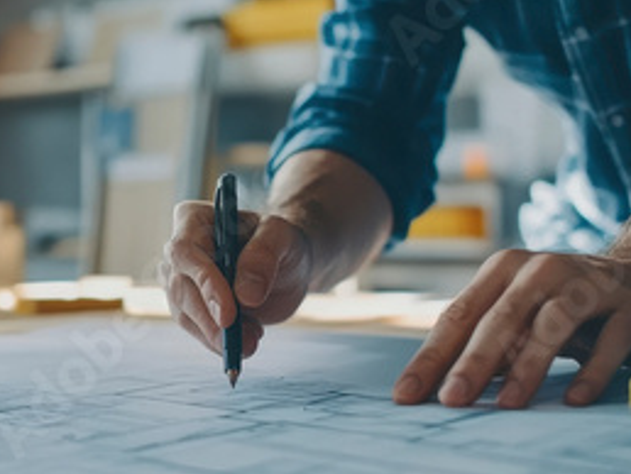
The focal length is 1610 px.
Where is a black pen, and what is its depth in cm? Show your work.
Pixel: (228, 267)
Endpoints: (226, 174), (233, 387)
Size in the image = √((233 - 226)² + (387 - 174)²) = 213 px
True size ≈ 14.5 cm
Depth = focal length · true size / size in the image = 1610 · 14.5 / 213 = 109.6 cm
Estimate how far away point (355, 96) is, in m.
1.515
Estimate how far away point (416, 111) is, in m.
1.549
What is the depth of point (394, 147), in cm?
153.2
